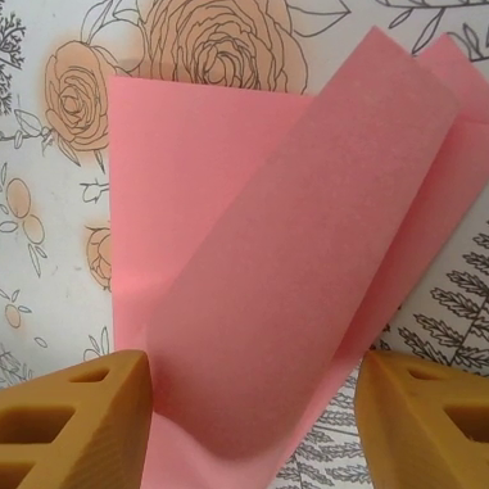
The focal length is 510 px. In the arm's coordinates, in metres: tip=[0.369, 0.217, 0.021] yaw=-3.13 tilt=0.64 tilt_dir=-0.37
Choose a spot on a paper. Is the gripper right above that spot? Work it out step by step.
Paper: pixel (281, 268)
Where the gripper would land: (259, 374)
Gap right in the image ≈ 0.005 m
Gap up in the image ≈ 0.023 m
Image right, in the arm's axes = (cos(yaw), sin(yaw)) = (cos(-3.13), sin(-3.13)) = (-1.000, -0.012)
Image up, in the arm's axes = (-sin(yaw), cos(yaw)) = (0.012, -1.000)
Move = gap right × image right + gap up × image up = 0.005 × (-1.000, -0.012) + 0.023 × (0.012, -1.000) = (-0.005, -0.023) m
New position = tip + move = (0.369, 0.217) + (-0.005, -0.023) = (0.364, 0.194) m
Length of the move = √((-0.005)² + (-0.023)²) = 0.024 m
Lined up (within 0.02 m)? 0.024 ≥ 0.02, so no
